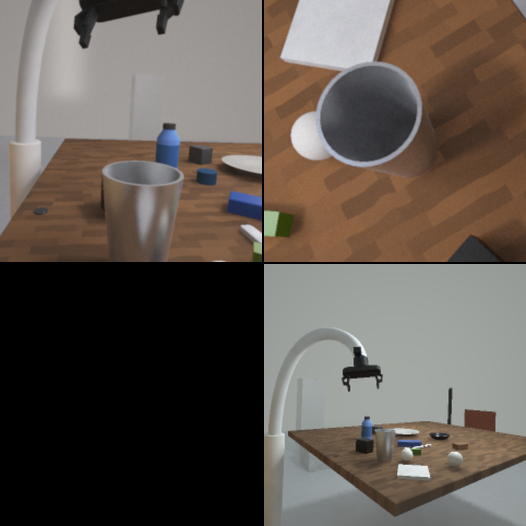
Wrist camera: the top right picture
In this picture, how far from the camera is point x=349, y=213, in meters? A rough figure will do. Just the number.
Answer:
0.41
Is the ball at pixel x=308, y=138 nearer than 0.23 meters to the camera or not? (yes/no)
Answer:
No.
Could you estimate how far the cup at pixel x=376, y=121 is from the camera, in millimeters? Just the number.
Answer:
389
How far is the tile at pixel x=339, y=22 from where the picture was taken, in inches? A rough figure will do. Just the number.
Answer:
18
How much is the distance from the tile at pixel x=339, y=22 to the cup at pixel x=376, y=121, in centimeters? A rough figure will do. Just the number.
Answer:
12
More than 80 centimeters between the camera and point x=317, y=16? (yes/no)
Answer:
No.
